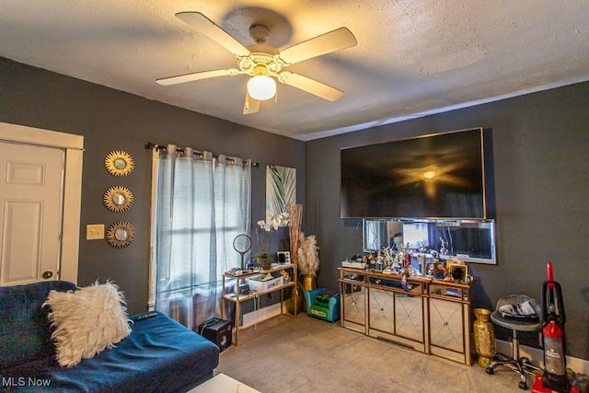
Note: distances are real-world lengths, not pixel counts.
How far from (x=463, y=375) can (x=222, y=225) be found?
8.82 feet

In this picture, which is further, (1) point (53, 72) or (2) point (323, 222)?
(2) point (323, 222)

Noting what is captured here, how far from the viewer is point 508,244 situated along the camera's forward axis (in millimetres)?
2836

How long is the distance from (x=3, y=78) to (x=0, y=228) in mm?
1079

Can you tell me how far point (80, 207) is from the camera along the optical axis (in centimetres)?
242

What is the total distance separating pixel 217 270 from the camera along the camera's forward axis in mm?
3271

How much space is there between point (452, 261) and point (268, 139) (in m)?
2.66

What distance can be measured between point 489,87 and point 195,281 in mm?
3373

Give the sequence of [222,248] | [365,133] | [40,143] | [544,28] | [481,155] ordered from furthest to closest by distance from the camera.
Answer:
1. [365,133]
2. [222,248]
3. [481,155]
4. [40,143]
5. [544,28]

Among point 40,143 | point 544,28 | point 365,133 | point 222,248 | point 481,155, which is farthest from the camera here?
point 365,133

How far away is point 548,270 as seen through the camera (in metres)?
2.36

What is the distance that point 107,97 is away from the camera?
2.60 metres

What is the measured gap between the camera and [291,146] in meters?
4.39

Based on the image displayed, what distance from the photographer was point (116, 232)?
2600 mm

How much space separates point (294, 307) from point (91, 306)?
8.02ft

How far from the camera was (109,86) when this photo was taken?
8.50 feet

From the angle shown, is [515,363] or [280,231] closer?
[515,363]

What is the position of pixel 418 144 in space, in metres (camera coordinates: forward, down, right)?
(3.22, -0.58, 1.36)

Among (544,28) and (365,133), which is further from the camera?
(365,133)

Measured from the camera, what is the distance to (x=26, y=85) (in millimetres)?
2205

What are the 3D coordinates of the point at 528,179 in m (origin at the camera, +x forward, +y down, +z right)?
(2.75, -0.16, 2.20)

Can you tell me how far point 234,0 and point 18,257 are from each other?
2338mm

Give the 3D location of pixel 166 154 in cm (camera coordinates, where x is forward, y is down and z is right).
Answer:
(292, -42, -128)
